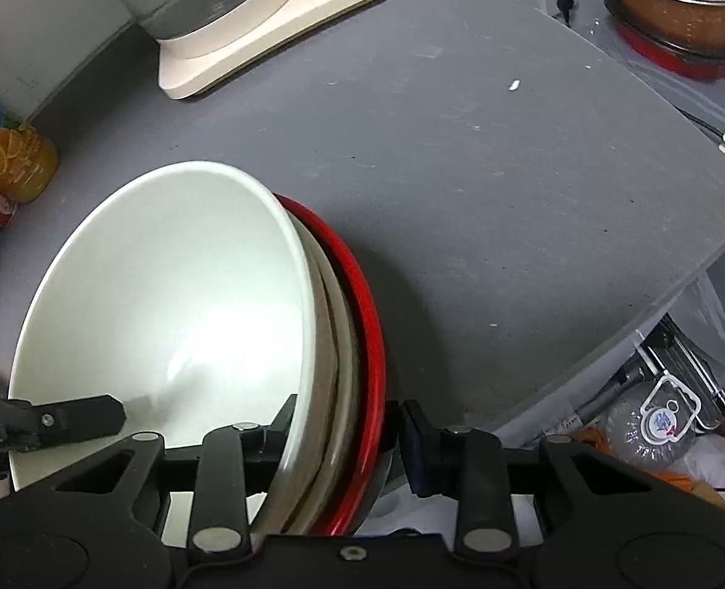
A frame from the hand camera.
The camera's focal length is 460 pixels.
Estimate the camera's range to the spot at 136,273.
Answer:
About 170mm.
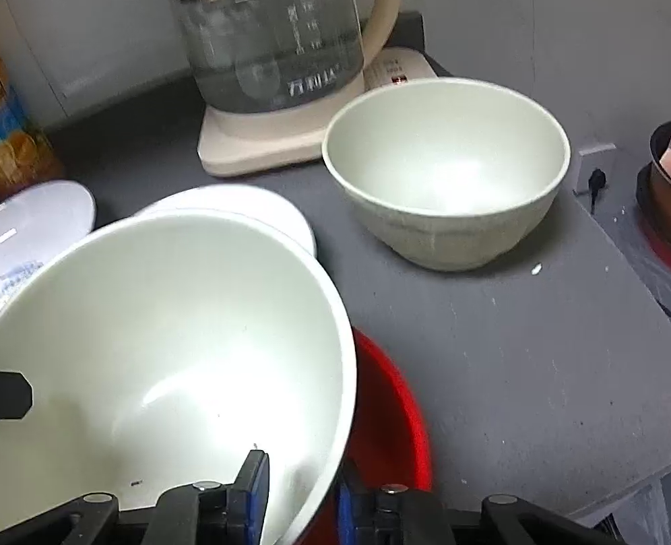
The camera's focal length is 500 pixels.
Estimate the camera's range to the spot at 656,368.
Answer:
About 250mm.
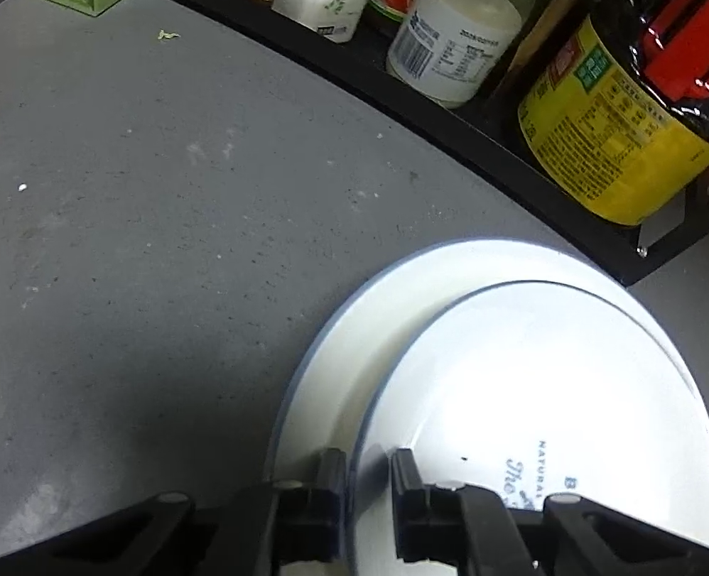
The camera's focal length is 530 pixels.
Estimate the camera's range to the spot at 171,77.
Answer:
About 244mm.
